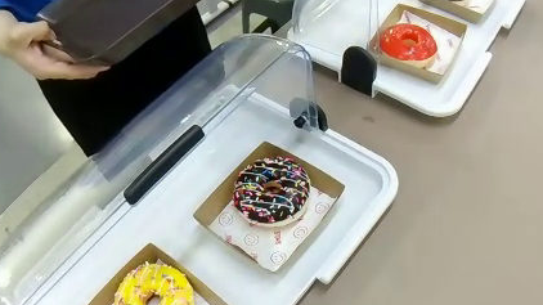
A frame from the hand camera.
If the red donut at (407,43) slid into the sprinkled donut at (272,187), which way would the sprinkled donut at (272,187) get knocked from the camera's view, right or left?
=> left
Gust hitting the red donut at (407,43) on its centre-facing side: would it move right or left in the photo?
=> right
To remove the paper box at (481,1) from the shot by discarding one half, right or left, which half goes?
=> right
